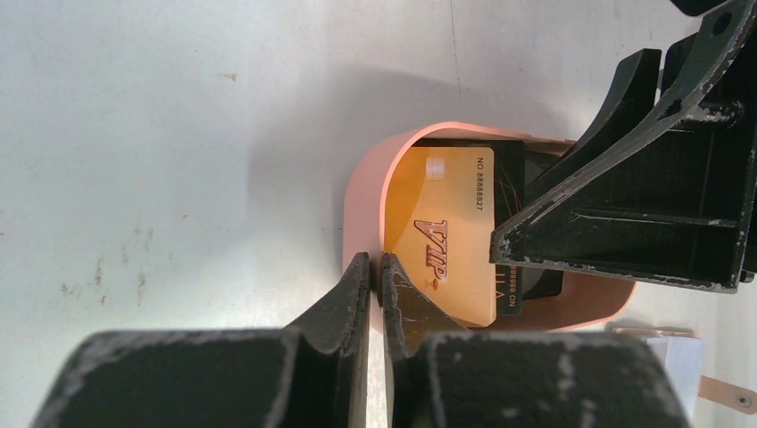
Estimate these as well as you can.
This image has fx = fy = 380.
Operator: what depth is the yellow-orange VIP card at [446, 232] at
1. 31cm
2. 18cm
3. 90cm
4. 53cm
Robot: 2. 18cm
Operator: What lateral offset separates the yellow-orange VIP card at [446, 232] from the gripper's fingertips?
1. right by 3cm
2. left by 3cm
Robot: 1. right by 3cm
